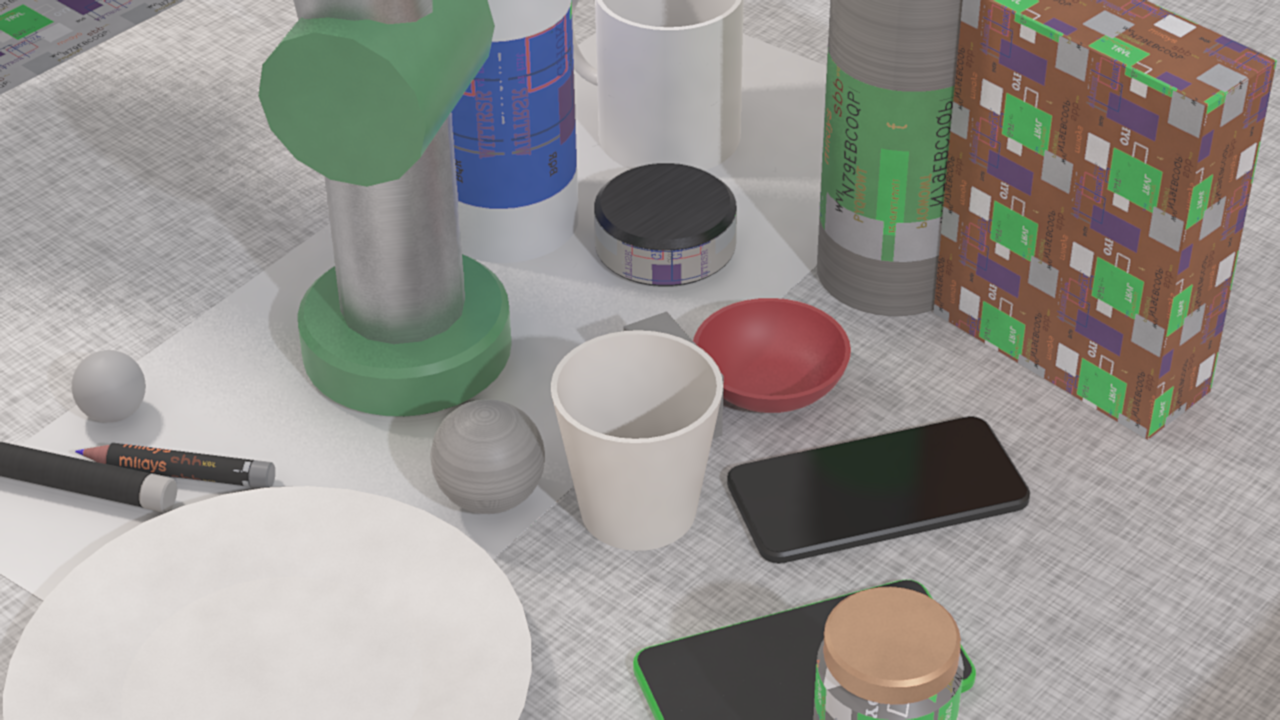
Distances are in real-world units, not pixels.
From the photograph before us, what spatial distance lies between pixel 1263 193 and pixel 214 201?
0.650 metres

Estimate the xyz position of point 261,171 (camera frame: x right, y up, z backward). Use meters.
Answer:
(-0.239, 0.119, -1.444)

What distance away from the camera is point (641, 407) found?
1204 millimetres

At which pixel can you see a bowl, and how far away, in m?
[775, 353], 1.295 m

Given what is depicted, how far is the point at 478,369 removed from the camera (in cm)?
126.2

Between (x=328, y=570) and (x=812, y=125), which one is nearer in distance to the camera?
(x=328, y=570)

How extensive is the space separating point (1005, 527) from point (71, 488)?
1.613ft

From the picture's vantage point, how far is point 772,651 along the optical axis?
44.01 inches

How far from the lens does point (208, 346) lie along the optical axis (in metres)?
1.312

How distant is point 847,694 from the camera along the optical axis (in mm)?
984

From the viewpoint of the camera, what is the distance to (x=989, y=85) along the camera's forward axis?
120.7 centimetres

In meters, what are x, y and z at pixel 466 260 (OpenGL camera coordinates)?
(-0.100, 0.057, -1.314)

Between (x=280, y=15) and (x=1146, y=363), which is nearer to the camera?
(x=1146, y=363)

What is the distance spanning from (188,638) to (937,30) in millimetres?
496

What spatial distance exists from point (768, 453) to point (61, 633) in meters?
0.381

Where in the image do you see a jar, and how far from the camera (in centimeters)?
[889, 659], 97.7 centimeters

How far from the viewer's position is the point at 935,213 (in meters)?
1.283

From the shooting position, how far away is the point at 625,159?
143.9cm

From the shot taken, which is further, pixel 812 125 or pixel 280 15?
pixel 280 15
